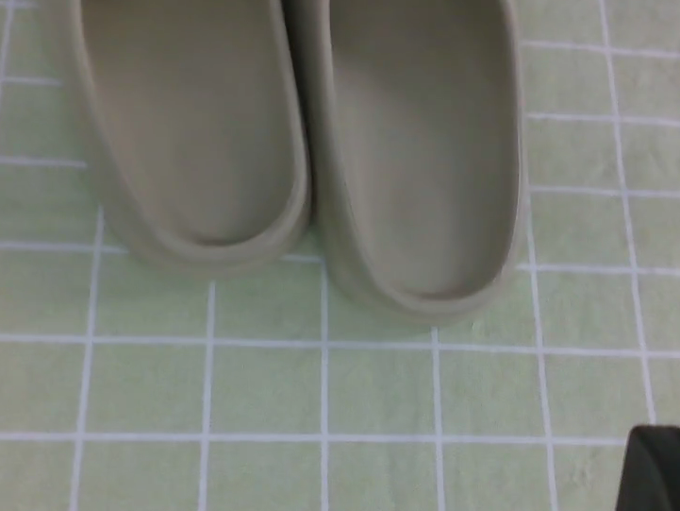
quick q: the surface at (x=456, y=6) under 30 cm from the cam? No.
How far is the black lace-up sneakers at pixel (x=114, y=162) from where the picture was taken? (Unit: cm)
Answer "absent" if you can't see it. absent
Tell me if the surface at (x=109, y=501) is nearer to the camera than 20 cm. No.
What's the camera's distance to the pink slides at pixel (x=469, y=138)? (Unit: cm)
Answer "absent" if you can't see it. absent
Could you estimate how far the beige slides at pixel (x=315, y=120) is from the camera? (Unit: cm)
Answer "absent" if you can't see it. 35.8 cm.
